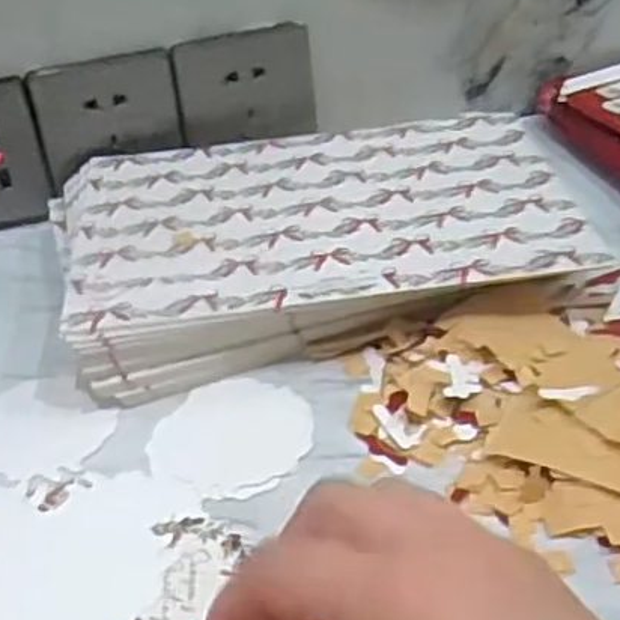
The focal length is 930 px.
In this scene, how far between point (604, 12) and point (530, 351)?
0.308m

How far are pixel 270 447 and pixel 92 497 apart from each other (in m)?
0.080

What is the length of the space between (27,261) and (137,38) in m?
0.179

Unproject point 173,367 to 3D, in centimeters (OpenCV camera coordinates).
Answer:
(-6.5, 2.8, 44.2)

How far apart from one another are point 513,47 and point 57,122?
30.1cm

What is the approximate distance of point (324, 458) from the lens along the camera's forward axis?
0.410 meters

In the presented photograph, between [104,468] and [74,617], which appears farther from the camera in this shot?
[104,468]

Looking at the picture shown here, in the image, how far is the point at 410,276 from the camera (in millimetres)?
442

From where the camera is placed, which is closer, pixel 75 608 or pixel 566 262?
pixel 75 608

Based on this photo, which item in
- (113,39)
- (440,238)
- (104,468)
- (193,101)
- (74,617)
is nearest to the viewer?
(74,617)

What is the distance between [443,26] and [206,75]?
0.157m

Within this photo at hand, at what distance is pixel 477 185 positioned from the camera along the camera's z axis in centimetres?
51.0

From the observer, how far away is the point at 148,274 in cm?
46.3

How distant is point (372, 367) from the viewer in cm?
45.0

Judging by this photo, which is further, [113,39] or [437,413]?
[113,39]

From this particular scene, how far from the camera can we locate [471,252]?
0.457 m

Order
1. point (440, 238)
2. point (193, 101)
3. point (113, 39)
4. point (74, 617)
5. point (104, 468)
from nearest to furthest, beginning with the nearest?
point (74, 617), point (104, 468), point (440, 238), point (193, 101), point (113, 39)

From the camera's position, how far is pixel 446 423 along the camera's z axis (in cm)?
41.4

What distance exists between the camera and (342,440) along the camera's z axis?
416 mm

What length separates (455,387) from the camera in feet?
1.373

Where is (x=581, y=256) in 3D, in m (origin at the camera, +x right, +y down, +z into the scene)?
(0.128, -0.025, 0.444)

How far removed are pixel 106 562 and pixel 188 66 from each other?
31.4cm

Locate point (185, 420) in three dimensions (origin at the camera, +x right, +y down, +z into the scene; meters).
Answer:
(-0.058, 0.051, 0.431)
